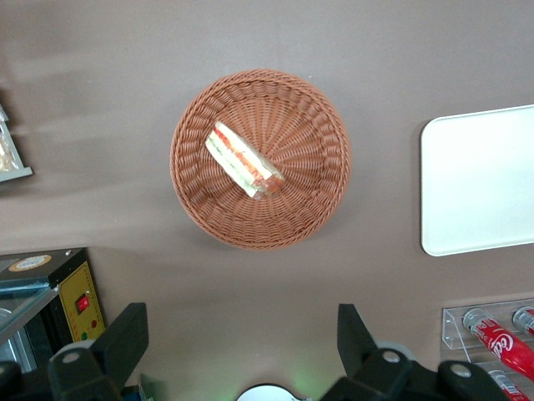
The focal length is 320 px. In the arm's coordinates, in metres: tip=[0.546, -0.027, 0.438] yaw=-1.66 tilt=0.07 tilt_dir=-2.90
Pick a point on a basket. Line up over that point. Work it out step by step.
Basket: pixel (309, 210)
Where the gripper would land: (254, 191)
Offset right in the picture: about 0.094 m
Offset up in the picture: about -0.054 m
Picture right, in the arm's axes = (cos(yaw), sin(yaw)) = (cos(-1.66), sin(-1.66)) = (-0.089, -0.996)
Picture up, in the arm's axes = (-sin(yaw), cos(yaw)) = (0.996, -0.089)
Move = offset right * picture right + offset up * picture up = 0.094 * (-0.089, -0.996) + (-0.054) * (0.996, -0.089) = (-0.062, -0.089) m
Target = tip + move = (0.546, -0.027) + (-0.062, -0.089) = (0.484, -0.116) m
Distance to move = sqrt((-0.062)^2 + (-0.089)^2) = 0.108 m
Already lined up (within 0.02 m)? 0.108 >= 0.02, so no
